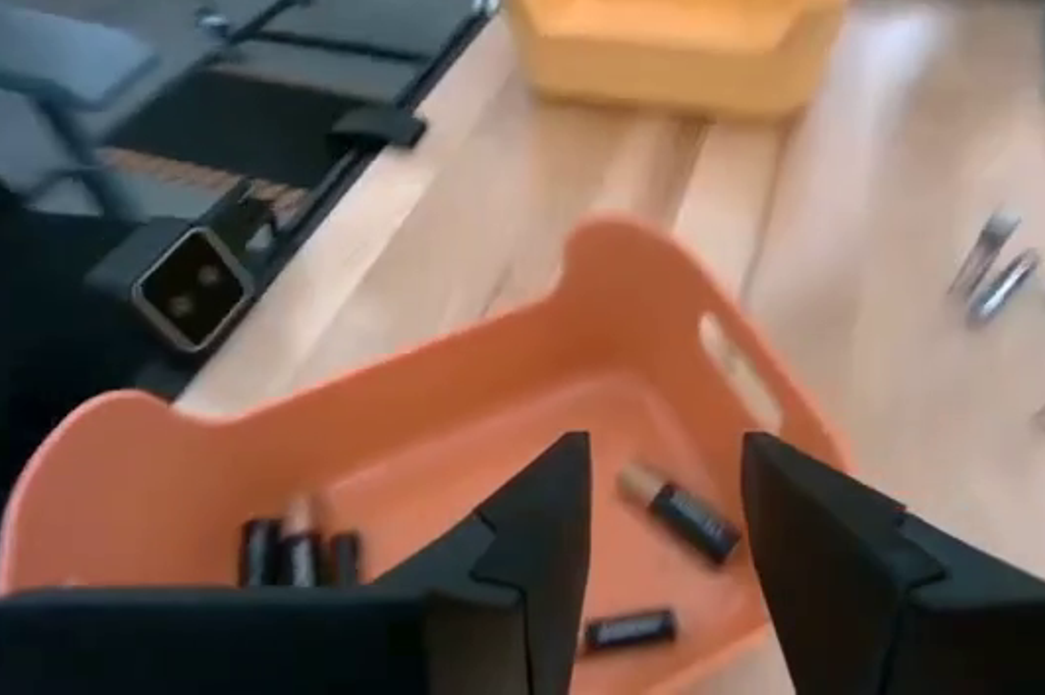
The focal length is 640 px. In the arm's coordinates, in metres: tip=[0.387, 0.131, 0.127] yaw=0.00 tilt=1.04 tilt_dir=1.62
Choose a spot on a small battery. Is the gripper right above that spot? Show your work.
Small battery: pixel (643, 627)
Going straight down, the gripper lands at: (671, 648)
Gap right in the image: about -0.009 m
Gap up in the image: about 0.005 m
Image right, in the arm's axes = (cos(yaw), sin(yaw)) = (cos(0.00), sin(0.00)) = (1.000, 0.000)
Image up, in the arm's axes = (-sin(yaw), cos(yaw)) = (0.000, 1.000)
Move = gap right * image right + gap up * image up = -0.009 * (1.000, 0.000) + 0.005 * (0.000, 1.000) = (-0.009, 0.005) m
New position = tip + move = (0.387, 0.131) + (-0.009, 0.005) = (0.378, 0.136) m
Length of the move = sqrt((-0.009)^2 + 0.005^2) = 0.010 m
Lined up (within 0.02 m)? 0.010 < 0.02, so yes
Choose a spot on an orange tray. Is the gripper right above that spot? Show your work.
Orange tray: pixel (407, 436)
Going straight down, the gripper lands at: (671, 648)
Gap right in the image: about -0.099 m
Gap up in the image: about 0.074 m
Image right, in the arm's axes = (cos(yaw), sin(yaw)) = (cos(0.00), sin(0.00)) = (1.000, 0.000)
Image up, in the arm's axes = (-sin(yaw), cos(yaw)) = (0.000, 1.000)
Move = gap right * image right + gap up * image up = -0.099 * (1.000, 0.000) + 0.074 * (0.000, 1.000) = (-0.099, 0.074) m
New position = tip + move = (0.387, 0.131) + (-0.099, 0.074) = (0.288, 0.205) m
Length of the move = sqrt((-0.099)^2 + 0.074^2) = 0.124 m
Lined up (within 0.02 m)? 0.124 >= 0.02, so no
